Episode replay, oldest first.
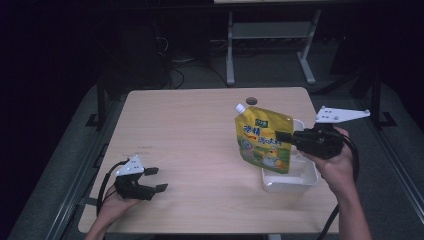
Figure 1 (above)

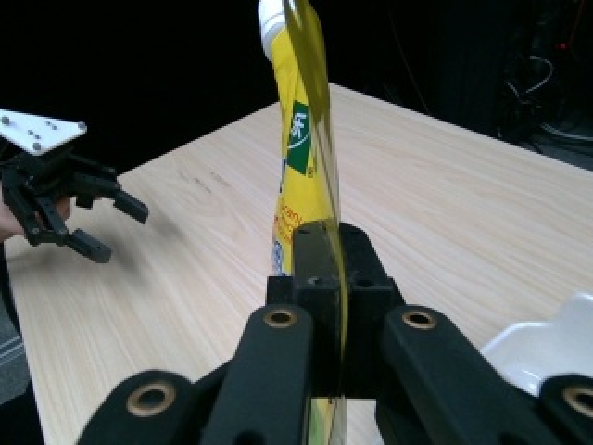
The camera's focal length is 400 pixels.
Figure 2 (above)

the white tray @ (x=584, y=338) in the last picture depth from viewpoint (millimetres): 256
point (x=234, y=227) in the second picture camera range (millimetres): 487
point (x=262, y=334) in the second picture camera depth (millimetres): 66
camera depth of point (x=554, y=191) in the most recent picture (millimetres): 454
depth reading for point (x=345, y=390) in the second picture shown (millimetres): 81
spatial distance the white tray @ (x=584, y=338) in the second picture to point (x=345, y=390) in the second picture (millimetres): 247
